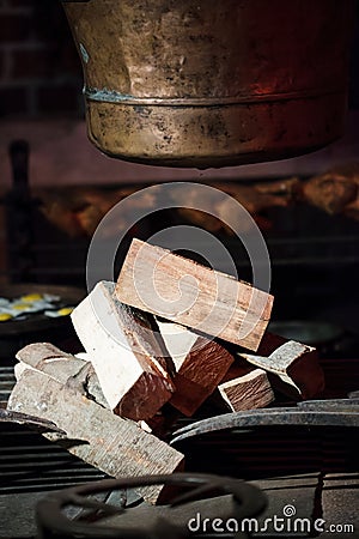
How long would a straight line from the split log seen at (95, 431) to the surface at (254, 121) be? -> Approximately 0.55 meters
need distance the pile of firewood seen at (159, 362) to the surface at (168, 276) -> Approximately 0.14 meters
From this vantage point, how far off is the pile of firewood? -> Approximately 2.54 meters
Let me check the distance from the surface at (310, 29) to the surface at (180, 66). -> Approximately 0.21 meters
